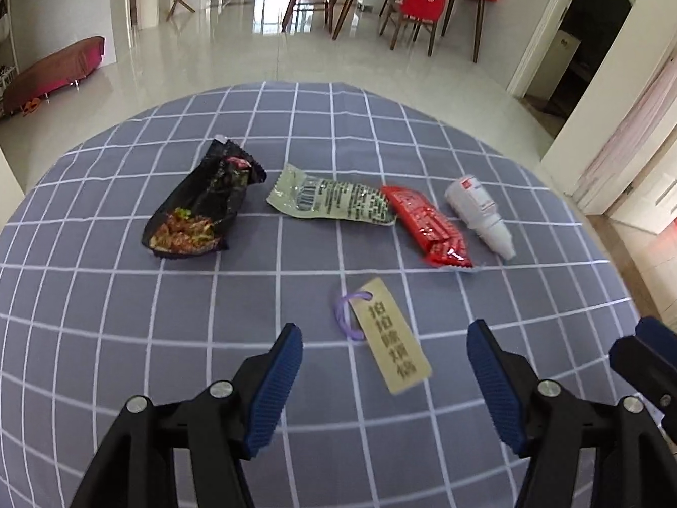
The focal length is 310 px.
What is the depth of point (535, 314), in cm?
16.9
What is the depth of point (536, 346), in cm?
15.7
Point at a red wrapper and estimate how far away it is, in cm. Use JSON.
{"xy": [444, 246], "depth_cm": 17.2}
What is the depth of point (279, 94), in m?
0.24
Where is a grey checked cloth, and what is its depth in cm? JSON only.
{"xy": [365, 476], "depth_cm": 10.1}
